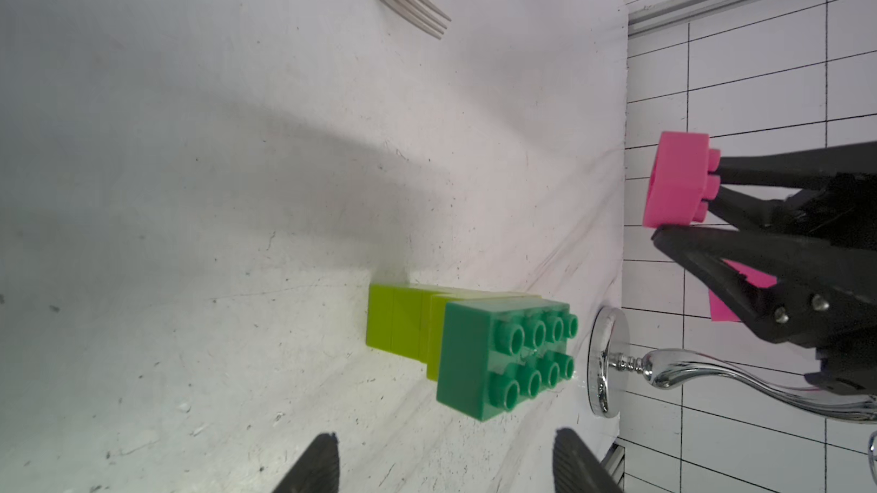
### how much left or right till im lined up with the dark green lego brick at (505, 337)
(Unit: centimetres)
right 2.1cm

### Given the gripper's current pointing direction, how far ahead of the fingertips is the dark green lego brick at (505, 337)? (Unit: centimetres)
approximately 2.9cm

